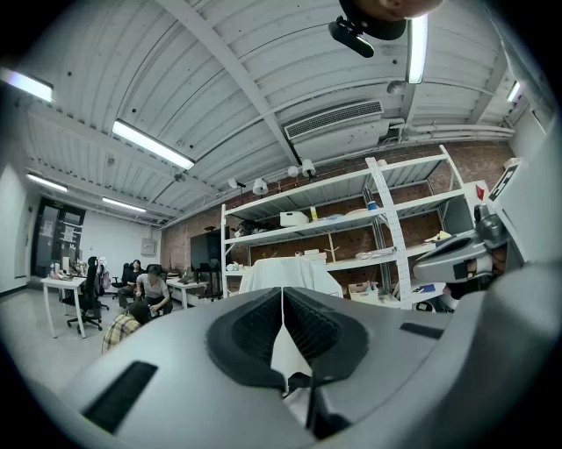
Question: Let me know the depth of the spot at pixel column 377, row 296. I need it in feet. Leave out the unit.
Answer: 2.9

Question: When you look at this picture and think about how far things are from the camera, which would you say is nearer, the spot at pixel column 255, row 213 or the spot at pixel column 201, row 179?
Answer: spot at pixel column 255, row 213

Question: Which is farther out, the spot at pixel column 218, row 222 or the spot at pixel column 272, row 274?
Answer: spot at pixel column 218, row 222

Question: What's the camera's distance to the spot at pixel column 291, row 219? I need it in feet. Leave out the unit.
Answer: 4.5

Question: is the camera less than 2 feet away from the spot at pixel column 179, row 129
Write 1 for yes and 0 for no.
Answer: 0

